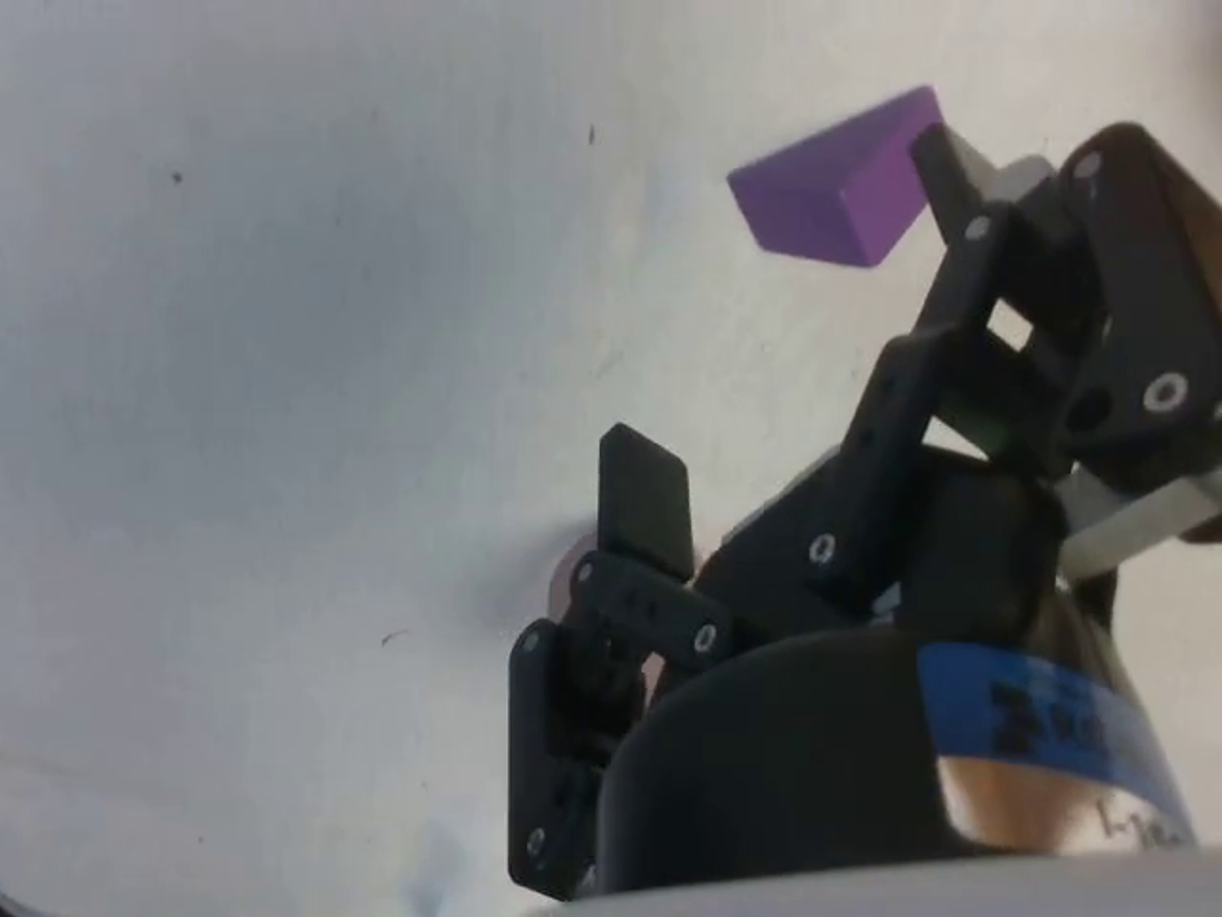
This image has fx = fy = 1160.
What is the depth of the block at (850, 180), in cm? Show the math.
Actual size ≈ 3.8 cm
Edge pixels: (827, 129), (885, 256)
Size in the image = √((885 − 827)² + (256 − 129)²) = 140 px
Distance = focal length × actual size / size in the image = 1160 × 3.8 / 140 = 31.5 cm
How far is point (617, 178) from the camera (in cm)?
32.7
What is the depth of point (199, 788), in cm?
57.0
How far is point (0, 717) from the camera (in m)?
0.517
